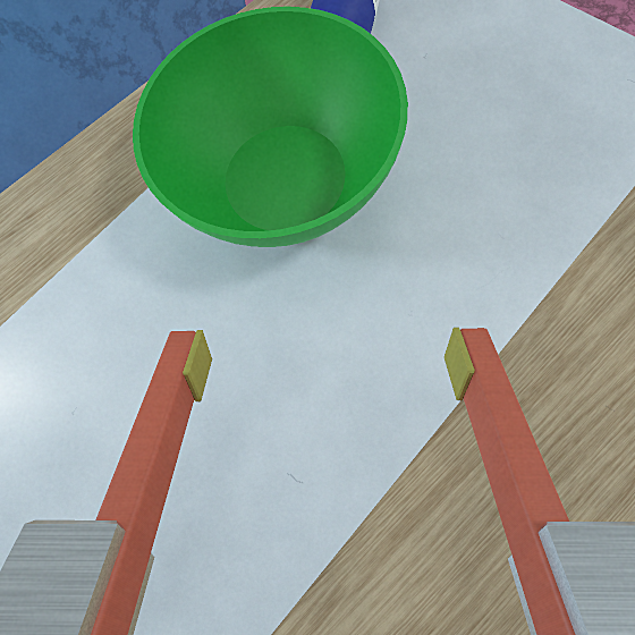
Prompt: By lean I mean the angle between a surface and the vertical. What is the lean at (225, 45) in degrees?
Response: 16°.

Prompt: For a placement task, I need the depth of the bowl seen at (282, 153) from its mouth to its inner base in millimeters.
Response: 65 millimeters.

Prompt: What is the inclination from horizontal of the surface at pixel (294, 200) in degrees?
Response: 0°.

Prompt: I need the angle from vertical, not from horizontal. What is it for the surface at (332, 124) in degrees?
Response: 40°.

